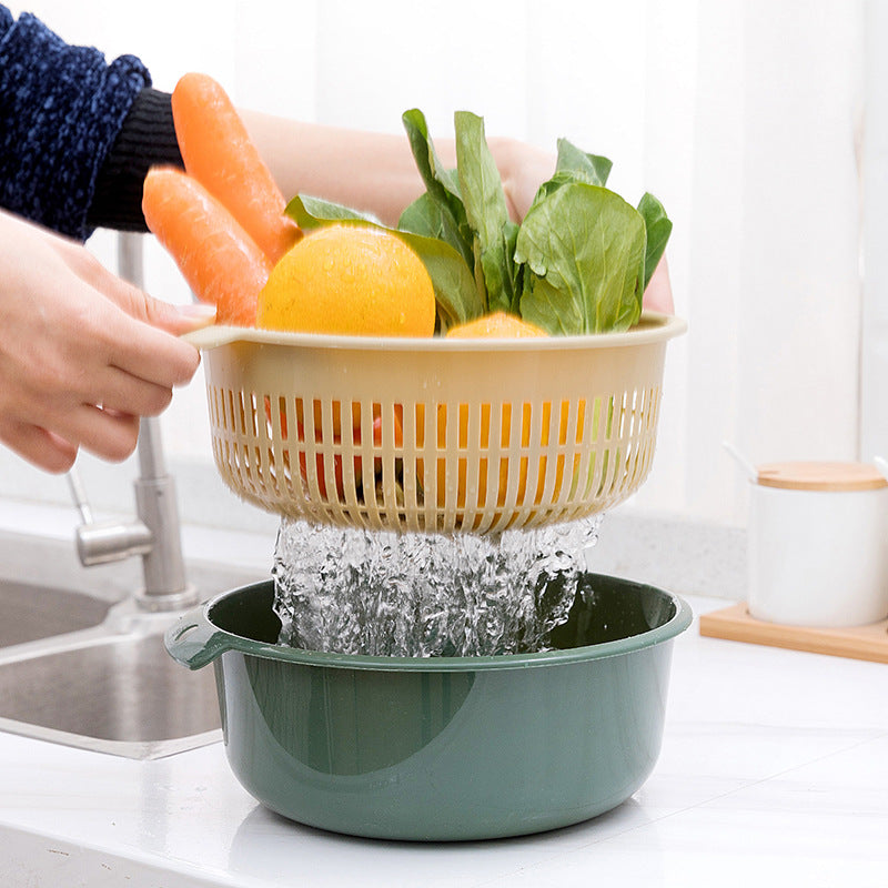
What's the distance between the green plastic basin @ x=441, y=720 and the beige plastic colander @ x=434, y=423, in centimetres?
14 cm or so.
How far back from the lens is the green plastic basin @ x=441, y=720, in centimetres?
Close to 99 cm.
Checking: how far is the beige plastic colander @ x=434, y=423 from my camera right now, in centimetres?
95 cm from the camera.
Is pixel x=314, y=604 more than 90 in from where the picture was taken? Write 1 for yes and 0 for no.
0
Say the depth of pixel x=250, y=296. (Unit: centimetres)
101 cm from the camera.
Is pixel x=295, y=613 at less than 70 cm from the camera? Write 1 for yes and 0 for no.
0
